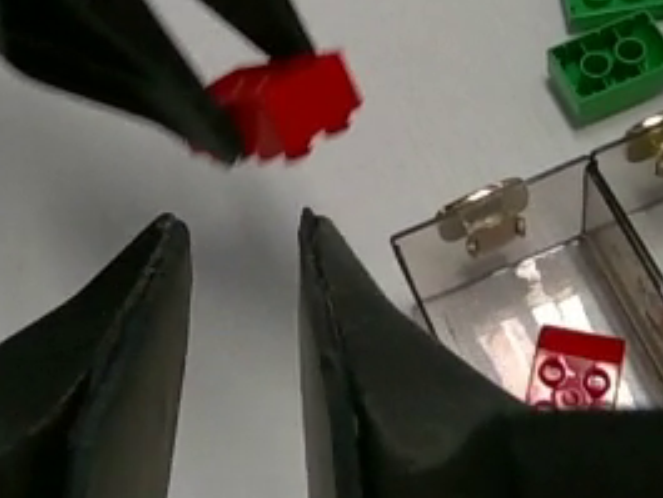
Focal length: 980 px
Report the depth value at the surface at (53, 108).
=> 0.504 metres
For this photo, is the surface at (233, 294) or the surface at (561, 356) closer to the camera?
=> The surface at (561, 356)
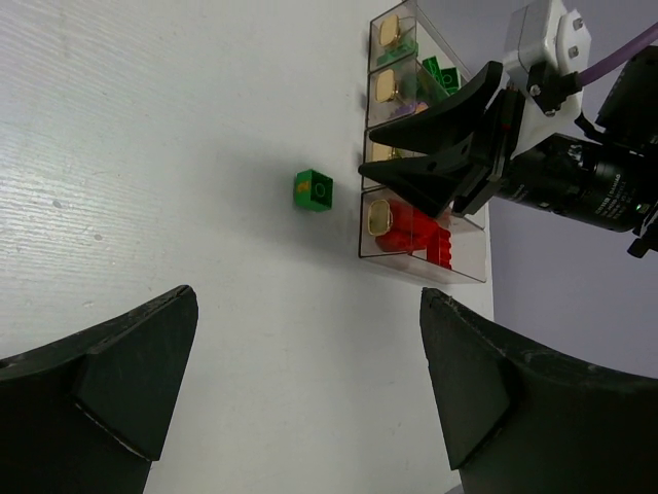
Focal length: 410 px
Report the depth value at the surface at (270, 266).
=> 0.358 metres
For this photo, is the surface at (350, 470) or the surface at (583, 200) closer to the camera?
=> The surface at (583, 200)
